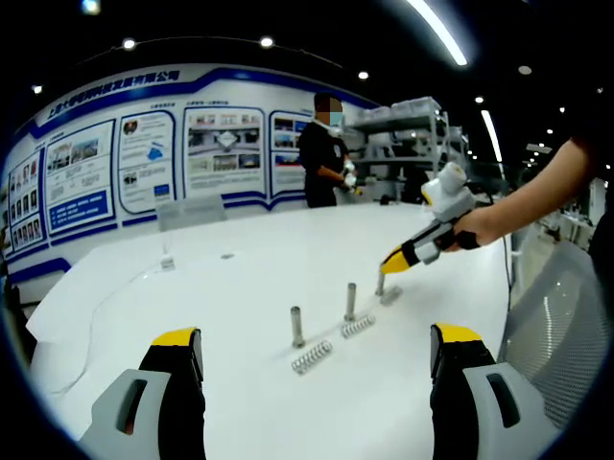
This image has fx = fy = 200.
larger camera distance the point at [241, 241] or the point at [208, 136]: The point at [208, 136].
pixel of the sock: Sock not visible.
